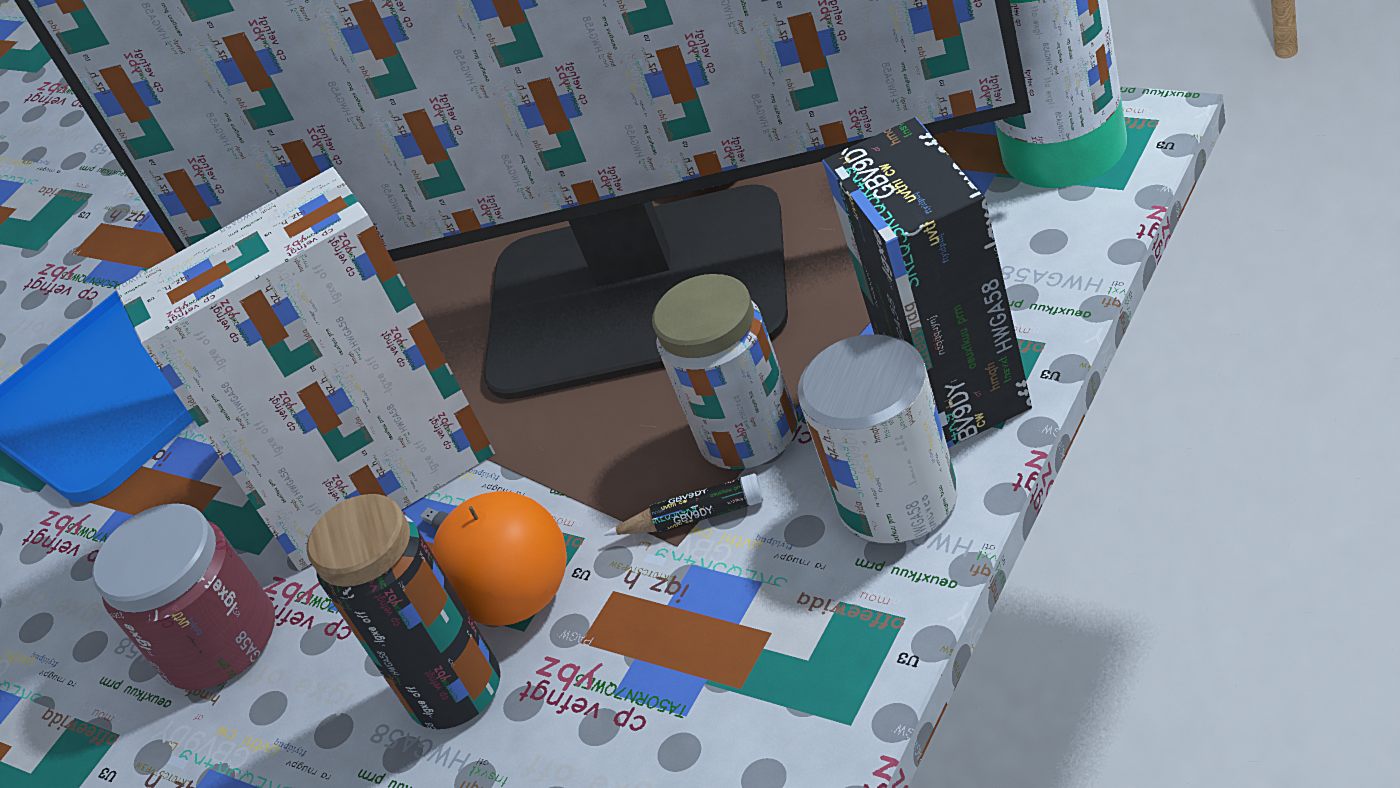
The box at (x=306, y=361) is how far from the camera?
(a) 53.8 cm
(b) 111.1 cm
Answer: (b) 111.1 cm
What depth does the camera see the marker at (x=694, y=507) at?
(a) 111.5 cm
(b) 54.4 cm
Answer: (a) 111.5 cm
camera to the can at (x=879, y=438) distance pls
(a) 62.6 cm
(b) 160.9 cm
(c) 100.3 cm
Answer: (c) 100.3 cm
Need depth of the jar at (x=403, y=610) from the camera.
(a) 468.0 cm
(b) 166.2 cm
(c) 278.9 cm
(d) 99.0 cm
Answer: (d) 99.0 cm
